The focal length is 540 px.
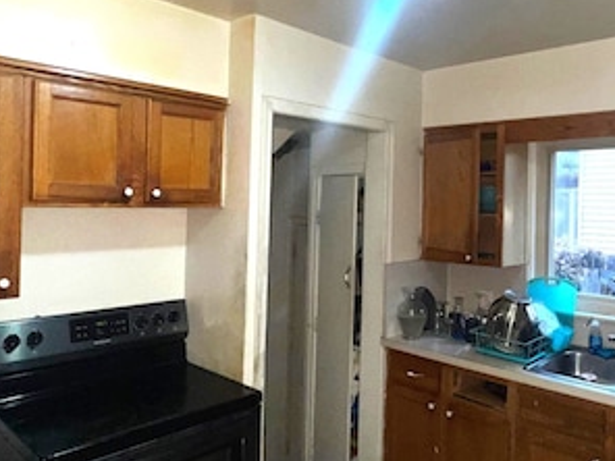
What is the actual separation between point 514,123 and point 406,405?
5.15 feet

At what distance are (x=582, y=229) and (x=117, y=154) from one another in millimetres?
2297

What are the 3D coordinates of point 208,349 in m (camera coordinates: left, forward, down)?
(0.40, 2.47, 0.51)

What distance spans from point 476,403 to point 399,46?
5.76 feet

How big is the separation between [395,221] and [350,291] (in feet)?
1.60

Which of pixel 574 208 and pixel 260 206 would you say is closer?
pixel 260 206

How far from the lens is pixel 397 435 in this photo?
114 inches

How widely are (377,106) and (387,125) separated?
12 centimetres

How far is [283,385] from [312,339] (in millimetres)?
379

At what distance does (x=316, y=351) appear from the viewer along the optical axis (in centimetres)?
333

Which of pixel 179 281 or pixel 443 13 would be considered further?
pixel 179 281

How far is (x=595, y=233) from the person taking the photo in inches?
107

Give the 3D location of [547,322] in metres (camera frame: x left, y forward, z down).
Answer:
(-1.18, 2.51, 0.45)

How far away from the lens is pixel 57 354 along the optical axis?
2.16 m

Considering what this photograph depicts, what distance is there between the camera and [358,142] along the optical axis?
2.99 m

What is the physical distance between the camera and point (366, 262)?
2.94m

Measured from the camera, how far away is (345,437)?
3100 mm

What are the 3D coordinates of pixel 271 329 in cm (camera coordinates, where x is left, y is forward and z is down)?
(19, 341, 59)

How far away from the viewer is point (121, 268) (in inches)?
94.5

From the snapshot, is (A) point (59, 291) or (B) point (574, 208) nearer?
(A) point (59, 291)

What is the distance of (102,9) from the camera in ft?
6.91
